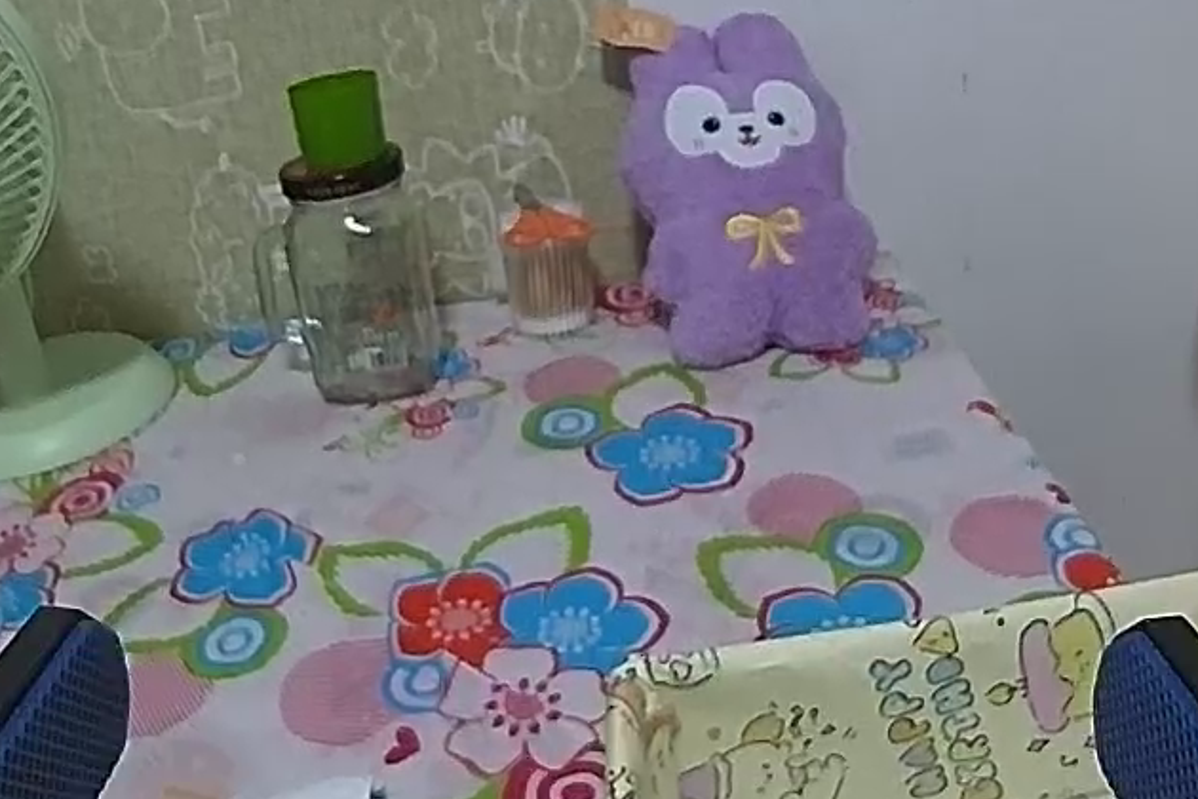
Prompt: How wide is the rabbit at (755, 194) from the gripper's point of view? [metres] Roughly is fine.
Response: Side to side, the width of the rabbit at (755, 194) is about 0.13 m.

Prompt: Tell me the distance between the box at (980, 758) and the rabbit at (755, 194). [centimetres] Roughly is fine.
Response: The box at (980, 758) and the rabbit at (755, 194) are 41 cm apart.

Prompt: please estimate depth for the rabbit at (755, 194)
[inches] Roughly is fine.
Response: From where the picture was taken, the rabbit at (755, 194) is about 26 in away.

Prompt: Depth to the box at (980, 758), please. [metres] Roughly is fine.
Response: In this image, the depth of the box at (980, 758) is roughly 0.32 m.

